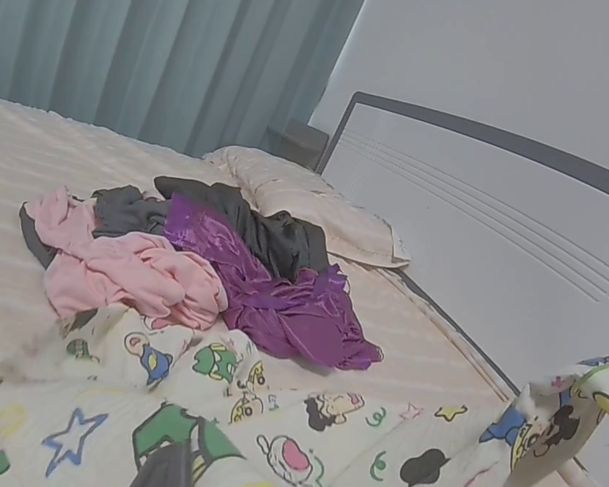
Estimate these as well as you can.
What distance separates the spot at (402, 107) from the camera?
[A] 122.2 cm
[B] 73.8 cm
A
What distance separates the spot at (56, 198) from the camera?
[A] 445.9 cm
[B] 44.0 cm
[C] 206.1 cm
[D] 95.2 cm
B
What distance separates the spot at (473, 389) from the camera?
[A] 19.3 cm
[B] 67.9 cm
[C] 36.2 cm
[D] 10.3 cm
B
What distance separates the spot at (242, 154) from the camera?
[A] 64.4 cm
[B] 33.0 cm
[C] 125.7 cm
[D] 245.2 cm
C
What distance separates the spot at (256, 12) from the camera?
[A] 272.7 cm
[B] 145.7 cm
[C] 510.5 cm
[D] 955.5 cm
B
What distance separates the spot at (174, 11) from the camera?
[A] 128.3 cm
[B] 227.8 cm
A
